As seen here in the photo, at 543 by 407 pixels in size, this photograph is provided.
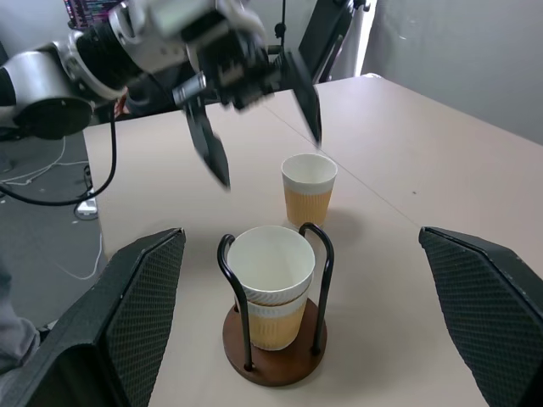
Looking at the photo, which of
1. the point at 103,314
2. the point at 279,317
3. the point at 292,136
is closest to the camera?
the point at 103,314

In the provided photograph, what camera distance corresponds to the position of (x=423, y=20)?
3.406 feet

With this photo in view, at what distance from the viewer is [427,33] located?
3.410ft

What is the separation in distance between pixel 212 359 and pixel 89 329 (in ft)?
0.913

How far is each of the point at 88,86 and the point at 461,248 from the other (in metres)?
0.347

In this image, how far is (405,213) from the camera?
0.469 meters

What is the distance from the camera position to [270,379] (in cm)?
28.9

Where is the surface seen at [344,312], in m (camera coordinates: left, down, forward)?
(-0.076, 0.109, 0.345)

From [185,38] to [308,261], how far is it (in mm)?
190

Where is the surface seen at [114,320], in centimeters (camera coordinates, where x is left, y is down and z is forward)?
(2.8, 2.1, 6.1)

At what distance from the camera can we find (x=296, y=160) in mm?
440

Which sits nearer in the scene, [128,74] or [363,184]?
[128,74]

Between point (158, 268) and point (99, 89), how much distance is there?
30.4 cm

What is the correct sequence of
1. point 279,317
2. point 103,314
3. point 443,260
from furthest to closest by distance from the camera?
point 279,317 → point 443,260 → point 103,314

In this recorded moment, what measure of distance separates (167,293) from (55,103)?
30.3cm

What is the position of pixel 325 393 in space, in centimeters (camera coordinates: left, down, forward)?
(-4.7, 15.8, 28.6)

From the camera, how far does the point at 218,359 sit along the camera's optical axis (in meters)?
0.310

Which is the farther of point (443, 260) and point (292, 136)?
point (292, 136)

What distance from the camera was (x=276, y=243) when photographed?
282 mm

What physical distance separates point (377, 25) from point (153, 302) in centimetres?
136.2

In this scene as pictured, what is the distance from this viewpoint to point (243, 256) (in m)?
0.274

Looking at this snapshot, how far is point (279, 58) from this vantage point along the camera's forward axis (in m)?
0.256
